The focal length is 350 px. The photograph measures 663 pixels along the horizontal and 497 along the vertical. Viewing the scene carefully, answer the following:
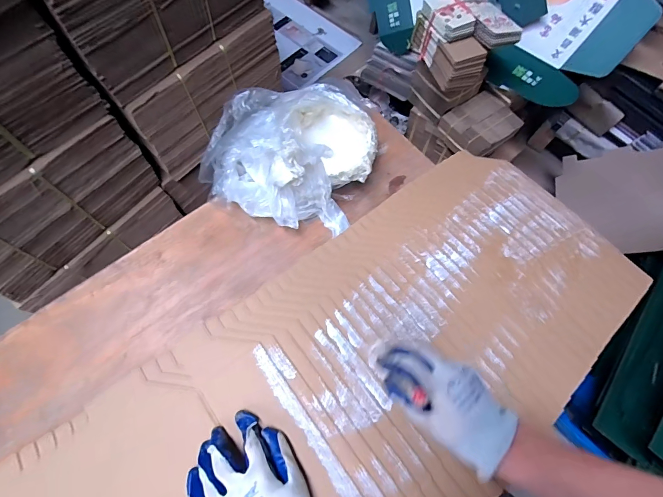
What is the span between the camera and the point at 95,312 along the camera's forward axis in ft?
1.88

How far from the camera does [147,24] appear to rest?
2.486 feet

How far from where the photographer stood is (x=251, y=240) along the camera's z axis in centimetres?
62.8

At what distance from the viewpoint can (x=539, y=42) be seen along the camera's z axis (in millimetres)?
1167

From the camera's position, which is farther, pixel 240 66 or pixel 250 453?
pixel 240 66

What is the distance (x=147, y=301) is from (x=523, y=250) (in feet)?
2.15

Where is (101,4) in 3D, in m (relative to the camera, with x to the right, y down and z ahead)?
(-0.449, -0.476, 0.677)

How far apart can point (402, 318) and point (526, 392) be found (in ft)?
0.67

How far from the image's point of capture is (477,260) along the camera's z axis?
59.2 cm

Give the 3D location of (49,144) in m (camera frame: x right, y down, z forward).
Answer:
(-0.638, -0.235, 0.783)

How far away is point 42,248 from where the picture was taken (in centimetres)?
90.2

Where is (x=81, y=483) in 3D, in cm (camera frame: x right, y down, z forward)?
(-33.2, 31.2, 46.0)

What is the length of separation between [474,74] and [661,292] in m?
0.90

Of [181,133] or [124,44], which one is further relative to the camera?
[181,133]

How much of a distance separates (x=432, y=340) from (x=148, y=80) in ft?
2.88

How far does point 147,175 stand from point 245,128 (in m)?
0.63

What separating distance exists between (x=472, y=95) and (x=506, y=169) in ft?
2.23

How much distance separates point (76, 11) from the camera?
0.66m

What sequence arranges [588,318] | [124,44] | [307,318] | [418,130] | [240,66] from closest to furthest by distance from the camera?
[307,318], [588,318], [124,44], [240,66], [418,130]

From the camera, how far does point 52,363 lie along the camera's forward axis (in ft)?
1.77

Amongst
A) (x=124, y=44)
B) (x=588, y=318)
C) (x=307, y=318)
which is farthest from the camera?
(x=124, y=44)

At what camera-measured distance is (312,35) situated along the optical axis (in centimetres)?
195.8

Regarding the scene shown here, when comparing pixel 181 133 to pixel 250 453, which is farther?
pixel 181 133
